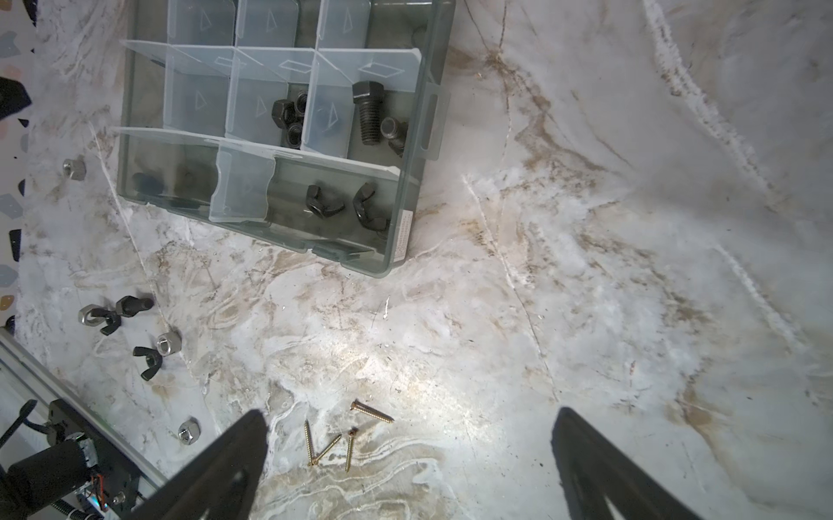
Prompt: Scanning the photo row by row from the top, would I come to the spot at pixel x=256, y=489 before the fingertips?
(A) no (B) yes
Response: (A) no

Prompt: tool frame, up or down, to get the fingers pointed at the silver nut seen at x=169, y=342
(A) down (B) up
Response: (A) down

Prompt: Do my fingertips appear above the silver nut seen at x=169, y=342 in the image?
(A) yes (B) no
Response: (B) no

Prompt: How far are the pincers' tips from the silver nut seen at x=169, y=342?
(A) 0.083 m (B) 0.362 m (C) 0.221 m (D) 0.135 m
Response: (B) 0.362 m

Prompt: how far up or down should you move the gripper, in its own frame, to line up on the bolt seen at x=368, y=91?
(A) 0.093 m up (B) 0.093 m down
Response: (A) 0.093 m up

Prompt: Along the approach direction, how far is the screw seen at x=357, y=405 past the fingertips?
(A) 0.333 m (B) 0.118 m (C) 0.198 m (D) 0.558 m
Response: (B) 0.118 m

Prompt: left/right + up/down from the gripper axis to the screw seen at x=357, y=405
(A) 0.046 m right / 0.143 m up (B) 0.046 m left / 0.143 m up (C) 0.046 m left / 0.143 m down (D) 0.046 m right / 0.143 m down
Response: (C) 0.046 m left / 0.143 m down

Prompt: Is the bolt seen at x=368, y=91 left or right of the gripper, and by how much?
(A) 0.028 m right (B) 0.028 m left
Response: (B) 0.028 m left

